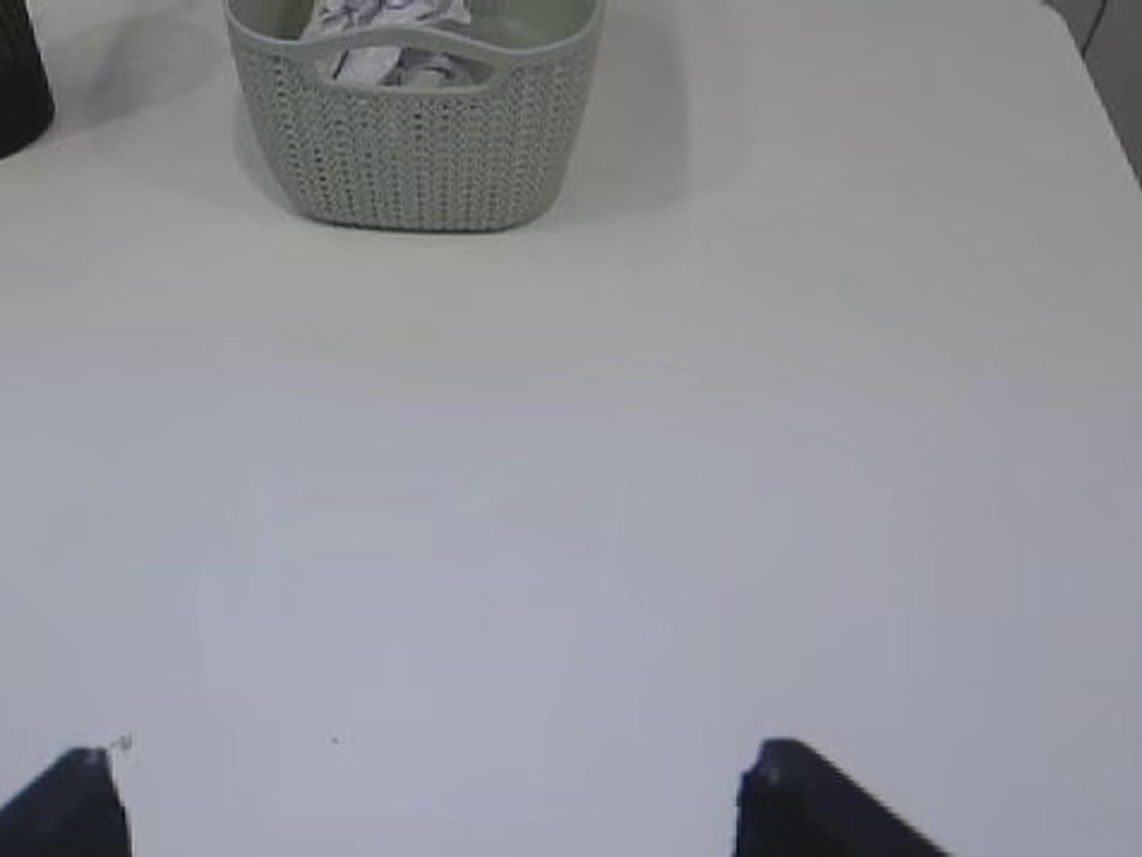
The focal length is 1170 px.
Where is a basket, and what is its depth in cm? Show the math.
Pixel: (411, 109)
Edges: (248, 117), (581, 117)
Apparent span = 581 - 248 = 333 px
Actual span ≈ 13.9 cm
Depth = focal length · actual span / apparent span = 1170 · 13.9 / 333 = 48.8 cm
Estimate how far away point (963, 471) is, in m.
0.43
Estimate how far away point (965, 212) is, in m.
0.52
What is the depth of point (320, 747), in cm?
36.5
